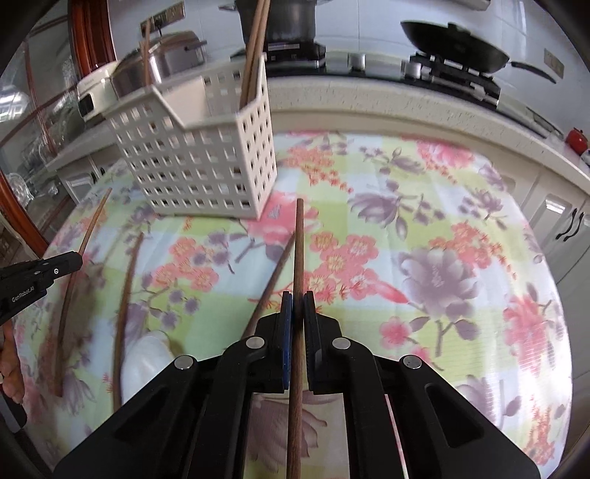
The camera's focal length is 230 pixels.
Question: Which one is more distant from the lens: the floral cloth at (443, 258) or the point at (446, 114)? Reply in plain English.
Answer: The point at (446, 114) lies farther out.

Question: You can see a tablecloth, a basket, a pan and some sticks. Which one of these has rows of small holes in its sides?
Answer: Basket

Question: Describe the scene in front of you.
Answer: You are in a kitchen, with your black gripper reaching over a table covered in a pink, purple and green flowered cloth. Thin wooden sticks lie on the table, and more stand in a white holed basket. Behind it is a counter with pots, a pan and a gas stove.

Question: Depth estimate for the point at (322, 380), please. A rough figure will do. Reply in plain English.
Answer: The camera is 65 millimetres from the point at (322, 380).

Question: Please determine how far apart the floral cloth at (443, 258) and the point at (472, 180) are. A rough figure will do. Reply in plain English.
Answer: roughly 184 millimetres

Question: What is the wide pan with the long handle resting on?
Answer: A gas stove burner

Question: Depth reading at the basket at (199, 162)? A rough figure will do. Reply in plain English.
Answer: Close to 173 millimetres.

